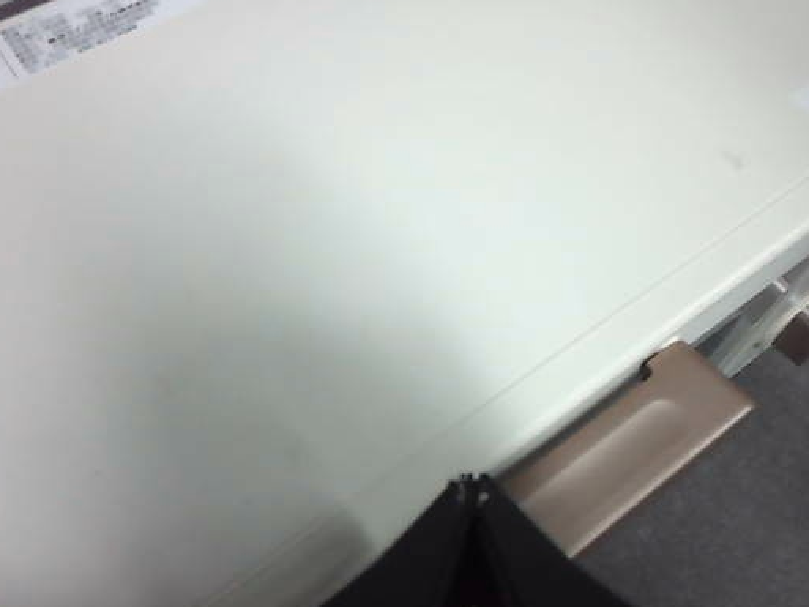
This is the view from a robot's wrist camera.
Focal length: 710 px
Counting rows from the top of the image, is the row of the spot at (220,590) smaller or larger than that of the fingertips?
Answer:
larger
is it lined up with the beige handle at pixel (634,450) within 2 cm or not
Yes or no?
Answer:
no
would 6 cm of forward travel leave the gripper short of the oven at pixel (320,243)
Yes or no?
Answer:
yes
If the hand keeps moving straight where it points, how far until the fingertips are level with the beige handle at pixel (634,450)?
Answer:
4 cm
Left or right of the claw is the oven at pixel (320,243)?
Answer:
left
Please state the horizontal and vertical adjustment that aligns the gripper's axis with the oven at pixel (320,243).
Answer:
4 cm left; 3 cm up
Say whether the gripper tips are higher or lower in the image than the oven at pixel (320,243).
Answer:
lower
